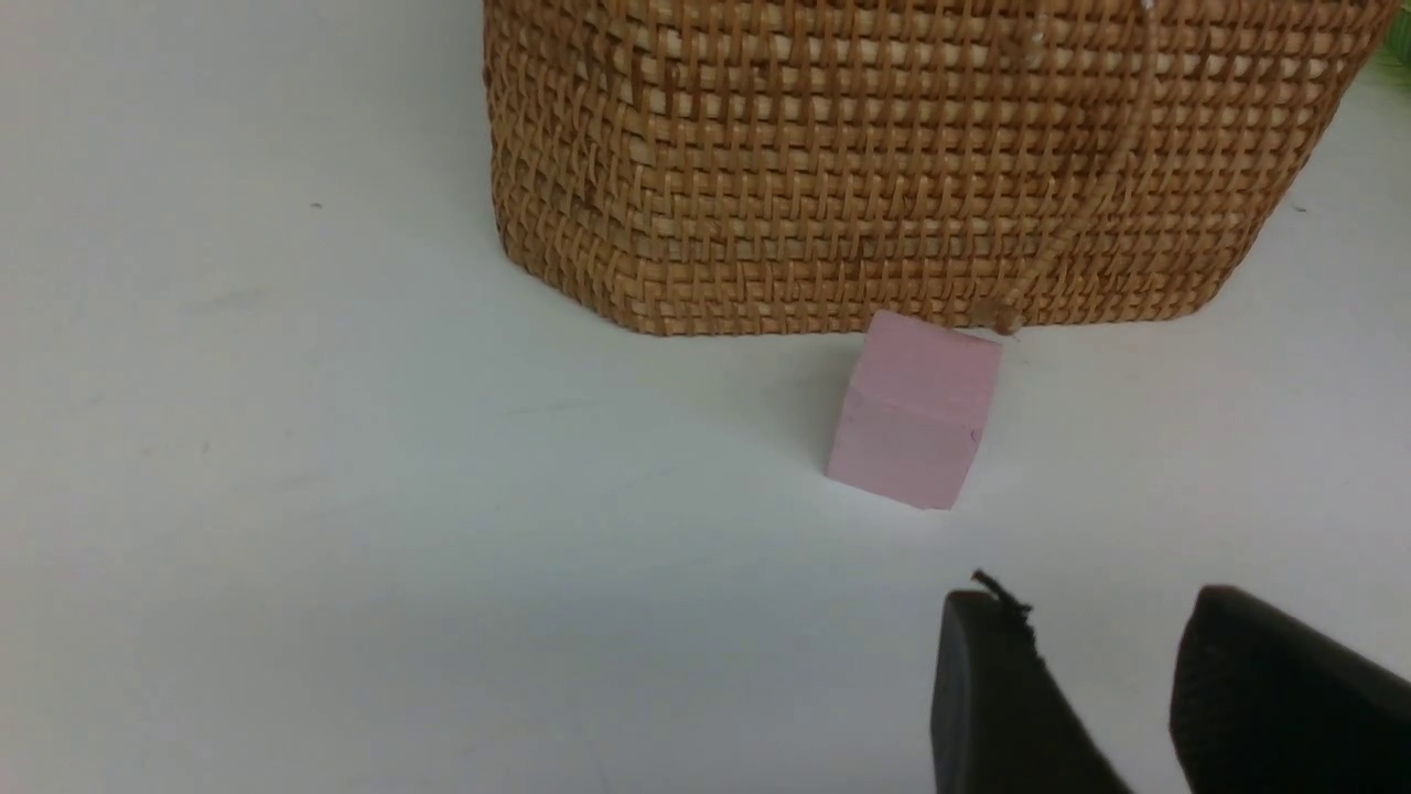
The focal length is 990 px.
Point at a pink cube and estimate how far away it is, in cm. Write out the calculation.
Position in the image: (928, 367)
Opposite edges: (889, 497), (940, 327)
Size in the image = sqrt((940 - 889)^2 + (497 - 327)^2) = 177 px
Real size ≈ 4.7 cm
Distance from the camera = focal length * real size / size in the image = 990 * 4.7 / 177 = 26.3 cm
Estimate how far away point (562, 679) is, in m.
0.22
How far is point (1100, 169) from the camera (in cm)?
27.7
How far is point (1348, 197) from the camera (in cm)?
40.0
